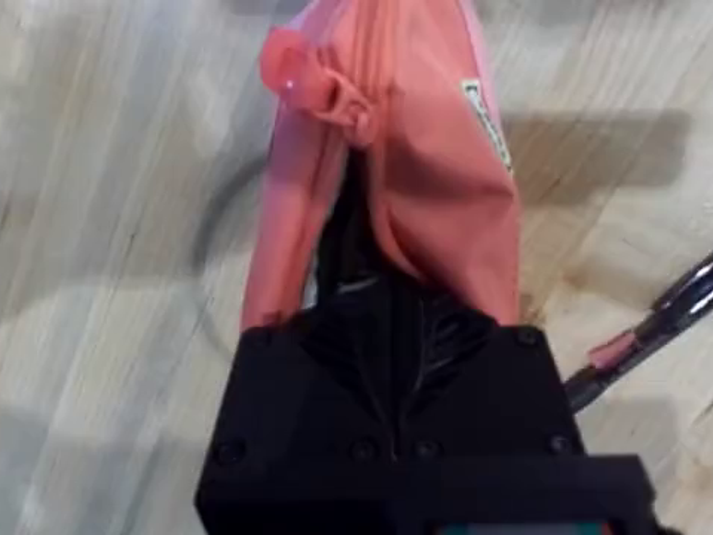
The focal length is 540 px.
Prompt: Would you say the pinkish clip is wider than 3 cm? True or false?
Response: False.

Prompt: What's the camera's distance to the pinkish clip? I need it in centimeters. Roughly is fine.
Response: 17

